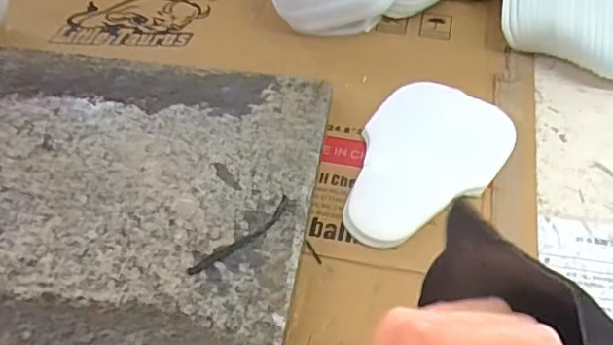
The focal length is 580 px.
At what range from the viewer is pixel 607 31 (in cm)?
51.0

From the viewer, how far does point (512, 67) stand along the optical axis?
562 mm

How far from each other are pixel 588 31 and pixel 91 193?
44.9 centimetres

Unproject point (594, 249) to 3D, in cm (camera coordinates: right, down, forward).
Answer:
(22.2, 6.0, 44.5)

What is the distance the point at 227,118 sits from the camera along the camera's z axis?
19.73 inches

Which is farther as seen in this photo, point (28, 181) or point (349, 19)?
point (349, 19)

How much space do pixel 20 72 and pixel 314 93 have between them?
27.9 cm

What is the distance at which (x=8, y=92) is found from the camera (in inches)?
20.86

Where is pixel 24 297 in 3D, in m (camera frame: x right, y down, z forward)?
(-0.198, 0.088, 0.405)

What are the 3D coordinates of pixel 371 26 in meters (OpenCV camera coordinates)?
(0.067, -0.151, 0.597)

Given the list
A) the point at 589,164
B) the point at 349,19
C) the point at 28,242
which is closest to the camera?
the point at 28,242

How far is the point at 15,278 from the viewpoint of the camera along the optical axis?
1.362 feet

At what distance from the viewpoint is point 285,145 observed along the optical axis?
1.576 feet

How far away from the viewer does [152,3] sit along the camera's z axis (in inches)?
25.30

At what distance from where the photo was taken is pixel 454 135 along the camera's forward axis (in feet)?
1.623

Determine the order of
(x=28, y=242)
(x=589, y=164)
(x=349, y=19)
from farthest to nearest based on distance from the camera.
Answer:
1. (x=349, y=19)
2. (x=589, y=164)
3. (x=28, y=242)

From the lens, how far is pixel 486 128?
0.501 m

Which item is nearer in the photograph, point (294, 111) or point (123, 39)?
point (294, 111)

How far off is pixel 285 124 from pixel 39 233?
0.213 meters

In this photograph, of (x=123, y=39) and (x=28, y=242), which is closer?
(x=28, y=242)

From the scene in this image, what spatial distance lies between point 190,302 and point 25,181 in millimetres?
181

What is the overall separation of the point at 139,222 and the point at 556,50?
402mm

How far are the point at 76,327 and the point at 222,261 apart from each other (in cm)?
10.7
